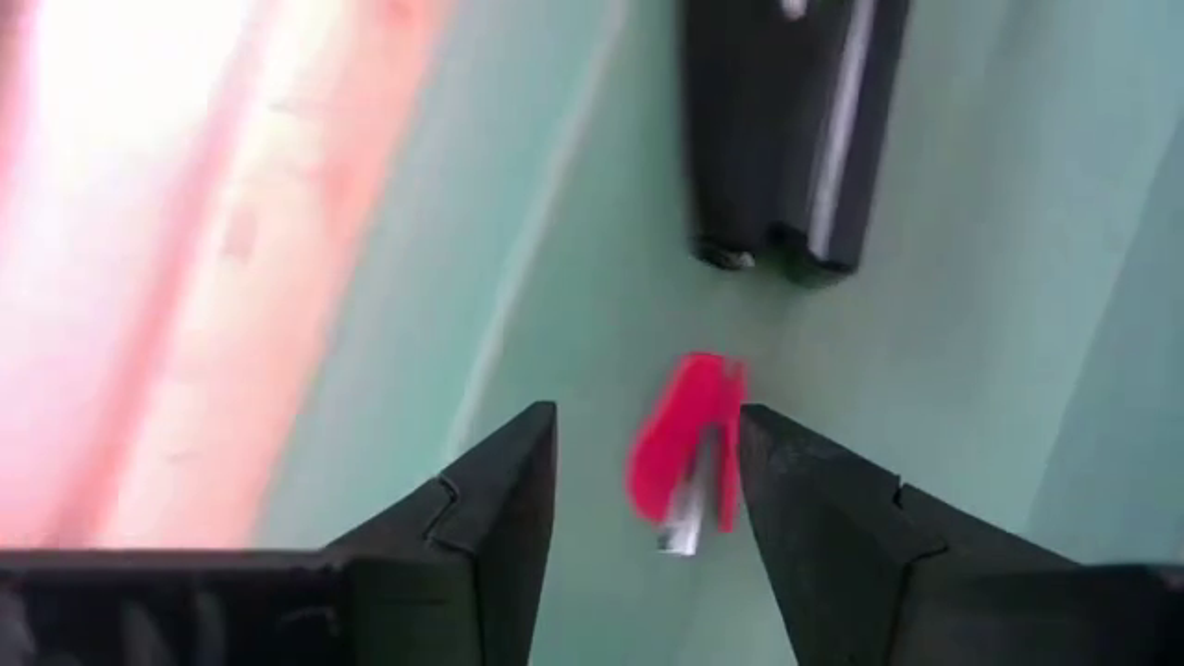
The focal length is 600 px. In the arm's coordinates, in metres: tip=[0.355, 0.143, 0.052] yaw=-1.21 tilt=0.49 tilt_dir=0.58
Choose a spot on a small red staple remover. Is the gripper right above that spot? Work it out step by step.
Small red staple remover: at (683, 450)
Spot straight below the gripper: (656, 436)
Gap right in the image ~ 0.006 m
Gap up in the image ~ -0.003 m
Image right, in the arm's axes = (cos(yaw), sin(yaw)) = (cos(-1.21), sin(-1.21)) = (0.353, -0.936)
Image up, in the arm's axes = (-sin(yaw), cos(yaw)) = (0.936, 0.353)
Move = gap right * image right + gap up * image up = 0.006 * (0.353, -0.936) + (-0.003) * (0.936, 0.353) = (-0.001, -0.007) m
New position = tip + move = (0.355, 0.143) + (-0.001, -0.007) = (0.354, 0.136) m
Distance to move = sqrt((-0.001)**2 + (-0.007)**2) = 0.007 m
Lined up (within 0.02 m)? 0.007 < 0.02, so yes
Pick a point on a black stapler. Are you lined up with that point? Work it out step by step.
Black stapler: at (792, 128)
Spot straight below the gripper: (656, 436)
Gap right in the image ~ 0.029 m
Gap up in the image ~ 0.063 m
Image right, in the arm's axes = (cos(yaw), sin(yaw)) = (cos(-1.21), sin(-1.21)) = (0.353, -0.936)
Image up, in the arm's axes = (-sin(yaw), cos(yaw)) = (0.936, 0.353)
Move = gap right * image right + gap up * image up = 0.029 * (0.353, -0.936) + 0.063 * (0.936, 0.353) = (0.069, -0.005) m
New position = tip + move = (0.355, 0.143) + (0.069, -0.005) = (0.424, 0.138) m
Distance to move = sqrt(0.069**2 + (-0.005)**2) = 0.069 m
Lined up (within 0.02 m)? 0.069 >= 0.02, so no
